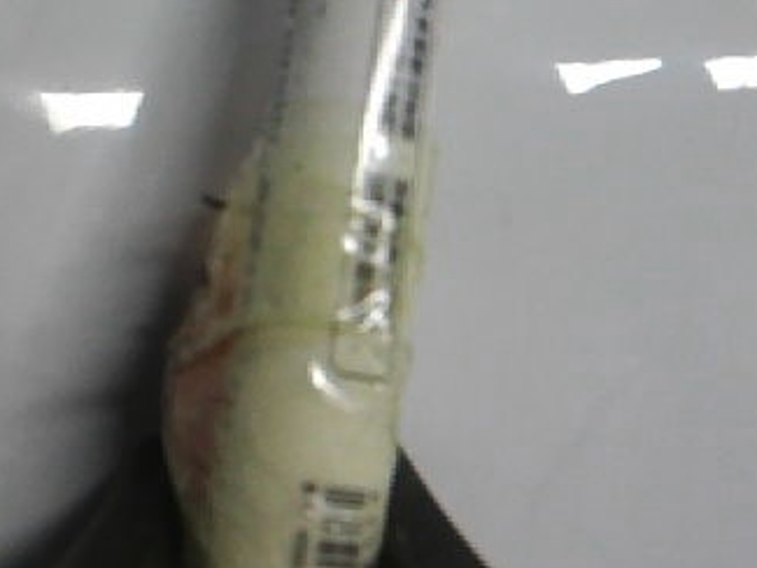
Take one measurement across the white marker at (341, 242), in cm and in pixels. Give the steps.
True span ≈ 1.7 cm
Opposite edges: (218, 227), (419, 252)
Apparent span = √((419 − 218)² + (252 − 227)²) = 203 px
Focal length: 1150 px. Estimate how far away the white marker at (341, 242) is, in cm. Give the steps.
Distance = focal length × true span ÷ apparent span = 1150 × 1.7 ÷ 203 = 9.6 cm
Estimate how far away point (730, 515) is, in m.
0.129
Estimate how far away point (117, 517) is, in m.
0.094
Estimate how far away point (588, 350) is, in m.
0.118
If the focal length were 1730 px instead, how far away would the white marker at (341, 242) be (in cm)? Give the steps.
Distance = focal length × true span ÷ apparent span = 1730 × 1.7 ÷ 203 = 14.5 cm
